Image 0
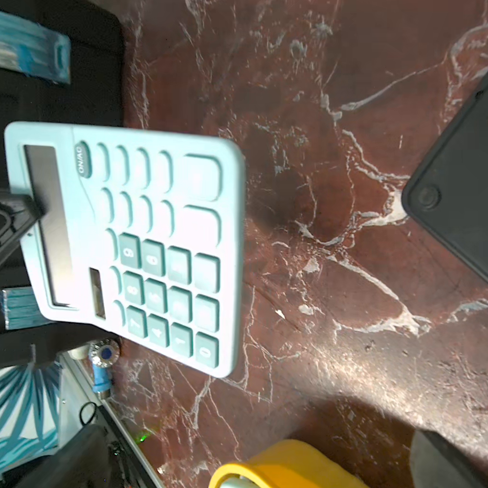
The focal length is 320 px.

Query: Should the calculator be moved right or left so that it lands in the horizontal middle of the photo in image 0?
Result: right
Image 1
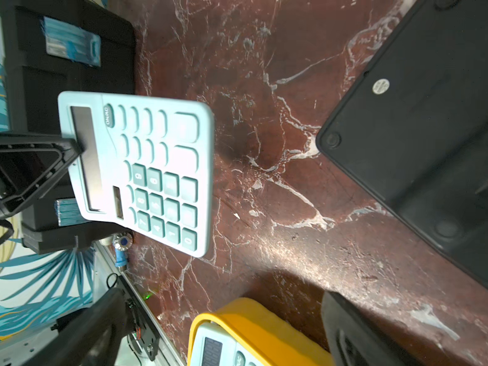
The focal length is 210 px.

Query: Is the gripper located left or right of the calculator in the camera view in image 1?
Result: right
